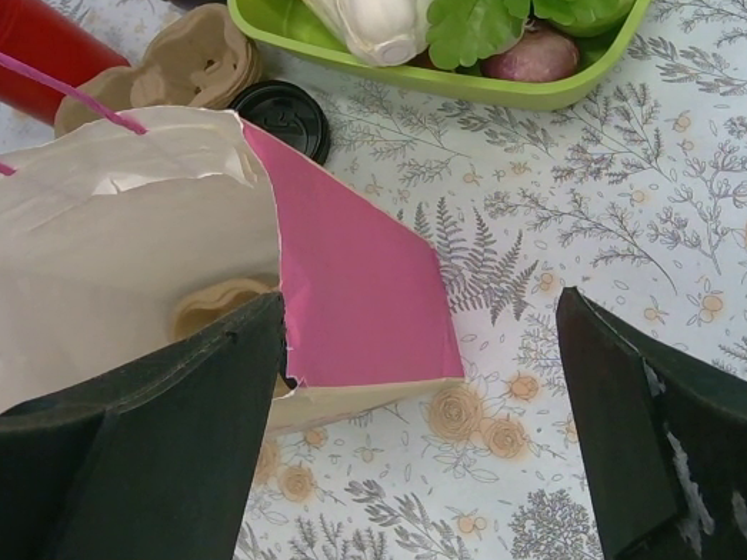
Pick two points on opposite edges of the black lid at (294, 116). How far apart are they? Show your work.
True size ≈ 8.7 cm
Endpoints: (246, 88), (329, 137)
Size in pixels = √((329 - 246)² + (137 - 88)²) = 96 px
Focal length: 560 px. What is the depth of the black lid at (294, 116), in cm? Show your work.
Depth = focal length × true size / size in pixels = 560 × 8.7 / 96 = 50.8 cm
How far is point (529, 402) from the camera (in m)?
0.414
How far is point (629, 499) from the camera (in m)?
0.099
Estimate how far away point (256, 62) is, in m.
0.503
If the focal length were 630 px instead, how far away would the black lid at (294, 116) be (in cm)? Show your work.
Depth = focal length × true size / size in pixels = 630 × 8.7 / 96 = 57.1 cm
